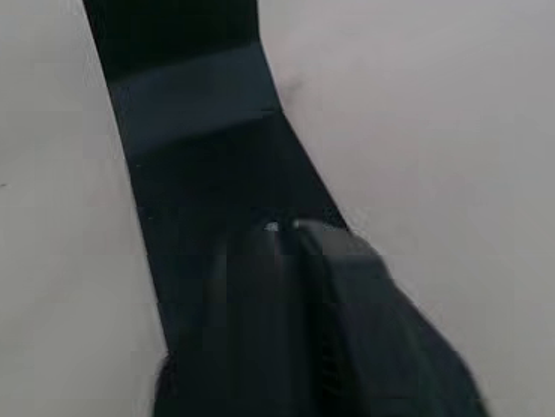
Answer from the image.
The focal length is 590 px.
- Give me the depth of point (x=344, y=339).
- 6.5 cm.
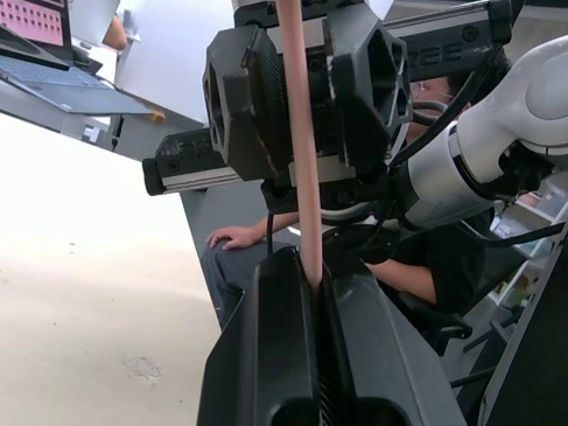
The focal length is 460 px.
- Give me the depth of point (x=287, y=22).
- 7.0 cm.
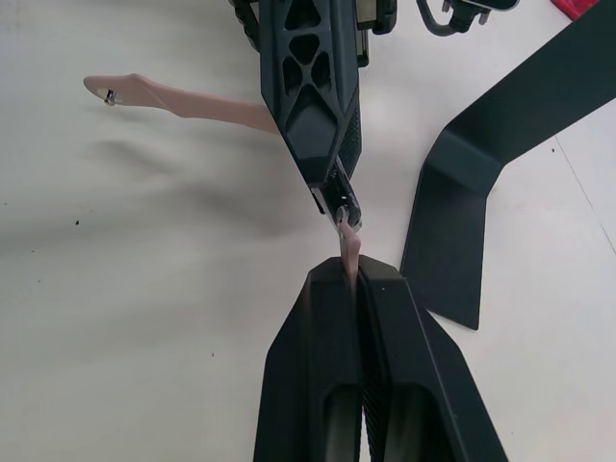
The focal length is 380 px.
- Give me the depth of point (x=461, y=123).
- 22.9 cm.
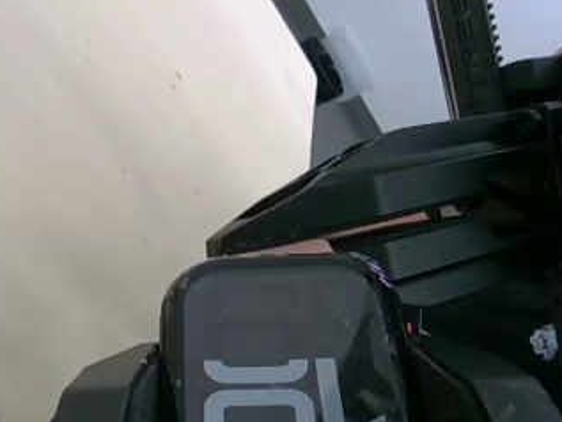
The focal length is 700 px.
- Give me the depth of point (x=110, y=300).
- 19.6 cm.
